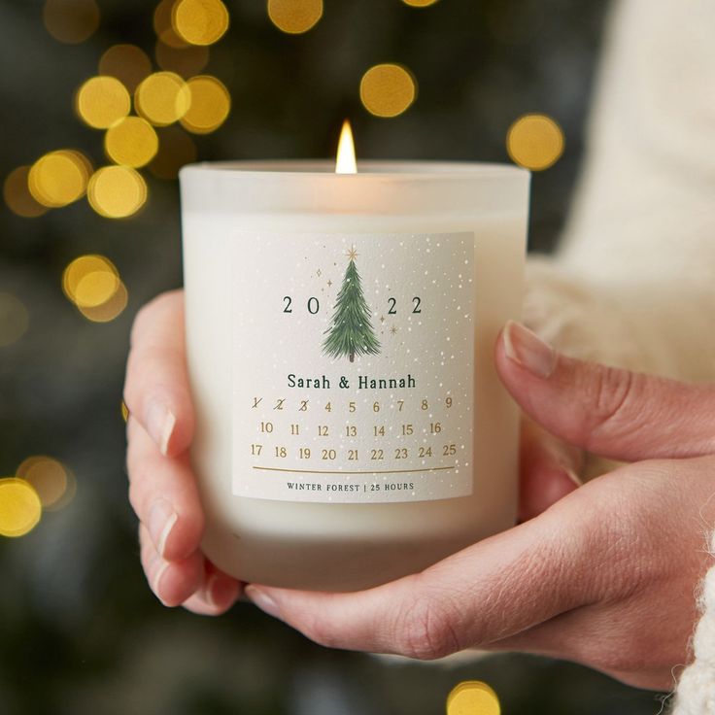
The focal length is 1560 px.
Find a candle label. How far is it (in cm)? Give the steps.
Location: (353, 366)
Opposite edges: (349, 502), (357, 234)
Size in pixels = √((357 - 349)² + (502 - 234)²) = 268 px
Actual size ≈ 5.6 cm
Distance from the camera = focal length × actual size / size in pixels = 1560 × 5.6 / 268 = 32.6 cm
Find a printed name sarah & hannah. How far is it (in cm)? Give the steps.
Location: (346, 382)
Opposite edges: (288, 382), (416, 383)
Size in pixels = √((416 - 288)² + (383 - 382)²) = 128 px
Actual size ≈ 2.7 cm
Distance from the camera = focal length × actual size / size in pixels = 1560 × 2.7 / 128 = 32.9 cm
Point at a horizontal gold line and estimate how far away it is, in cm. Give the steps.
Location: (347, 472)
Opposite edges: (254, 468), (454, 468)
Size in pixels = 454 - 254 = 200 px
Actual size ≈ 4.3 cm
Distance from the camera = focal length × actual size / size in pixels = 1560 × 4.3 / 200 = 33.5 cm
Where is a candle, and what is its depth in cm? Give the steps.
Location: (350, 362)
Opposite edges: (338, 590), (361, 164)
Size in pixels = √((361 - 338)² + (590 - 164)²) = 427 px
Actual size ≈ 9.0 cm
Distance from the camera = focal length × actual size / size in pixels = 1560 × 9.0 / 427 = 32.9 cm
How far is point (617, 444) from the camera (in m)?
0.362
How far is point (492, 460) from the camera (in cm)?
34.7
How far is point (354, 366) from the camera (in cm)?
32.5
